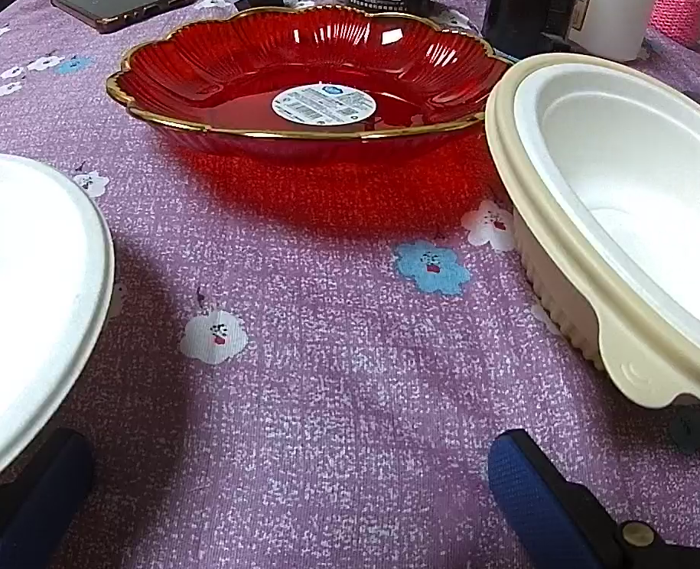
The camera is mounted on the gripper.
point (427, 0) distance to camera: 26.9 cm
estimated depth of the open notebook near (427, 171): no open notebook in this image
red plate position in the image: (308, 79)
